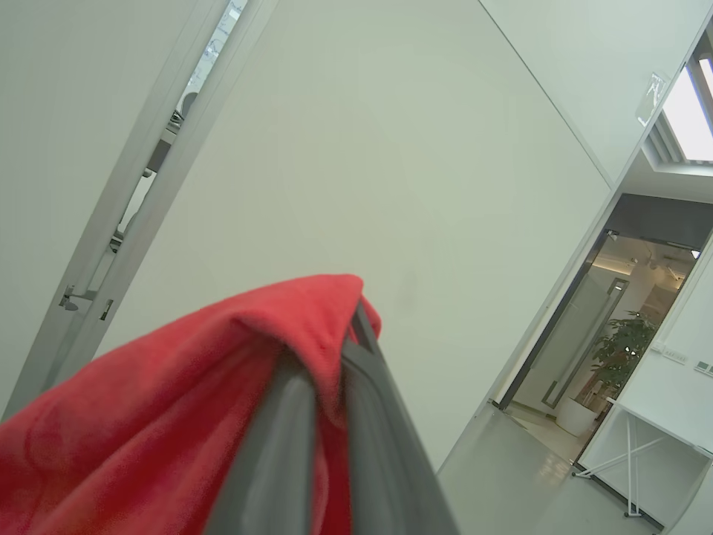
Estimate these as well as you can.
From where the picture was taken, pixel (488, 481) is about 200.2 cm away.
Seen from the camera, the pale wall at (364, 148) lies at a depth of 61.3 cm.
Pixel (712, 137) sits 256.2 cm from the camera.
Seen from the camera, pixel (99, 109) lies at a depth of 42.1 cm.
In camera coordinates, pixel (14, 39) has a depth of 35.7 cm.
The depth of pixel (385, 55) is 57.9 cm.
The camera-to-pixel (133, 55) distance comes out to 42.1 cm.
